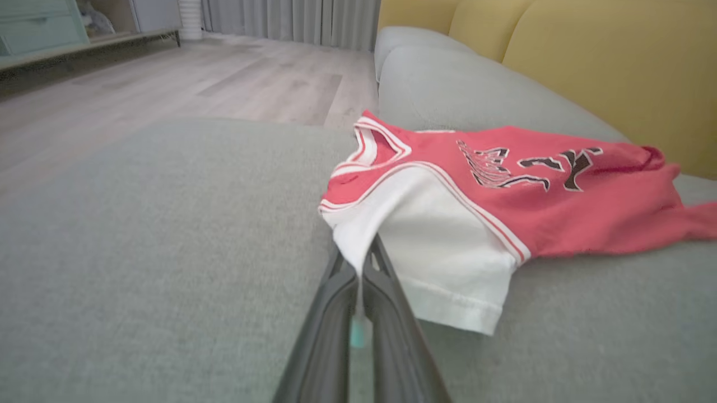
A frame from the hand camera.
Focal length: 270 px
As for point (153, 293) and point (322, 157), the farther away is point (322, 157).
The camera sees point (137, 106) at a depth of 125.6 centimetres.
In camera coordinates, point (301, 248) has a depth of 19.0 centimetres.
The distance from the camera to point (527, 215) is 20.8 centimetres.
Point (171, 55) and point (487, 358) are 278.2 centimetres apart.
